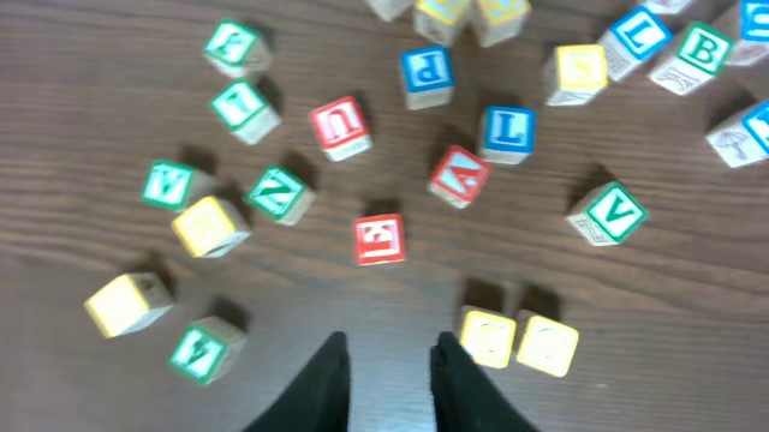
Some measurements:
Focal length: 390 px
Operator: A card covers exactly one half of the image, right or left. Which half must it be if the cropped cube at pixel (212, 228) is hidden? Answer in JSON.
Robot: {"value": "left"}
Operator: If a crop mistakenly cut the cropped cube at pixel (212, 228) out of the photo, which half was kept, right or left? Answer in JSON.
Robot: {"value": "right"}
